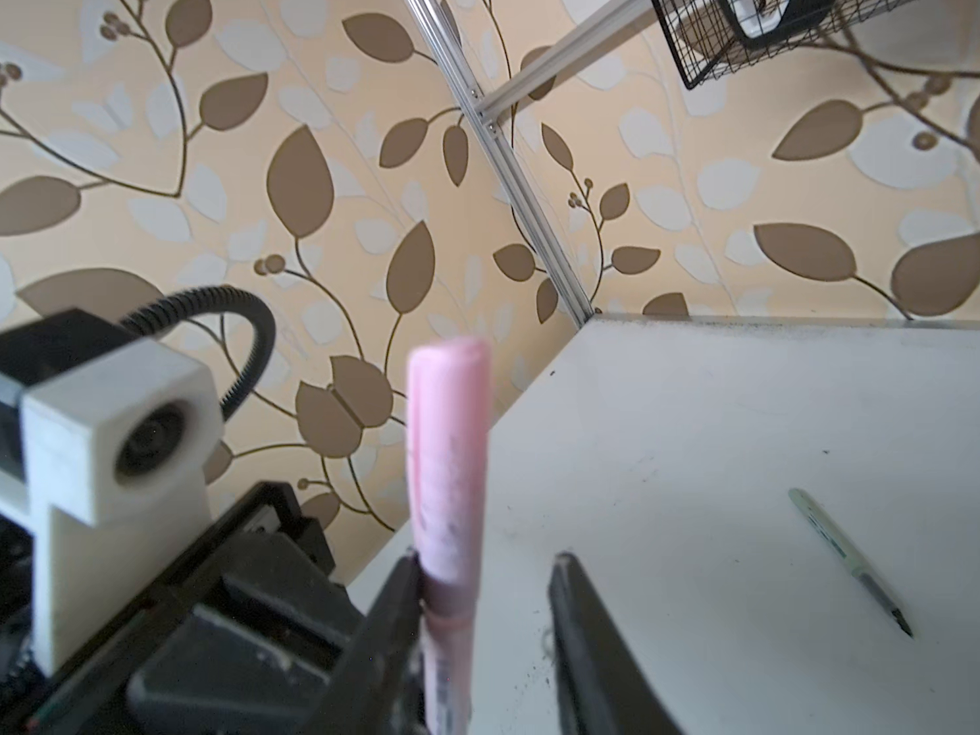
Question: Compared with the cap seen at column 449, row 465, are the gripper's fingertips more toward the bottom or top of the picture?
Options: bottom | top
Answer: bottom

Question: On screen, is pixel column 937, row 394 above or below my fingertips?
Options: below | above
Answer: above

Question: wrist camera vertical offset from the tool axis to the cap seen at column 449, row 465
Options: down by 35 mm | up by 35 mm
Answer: up by 35 mm

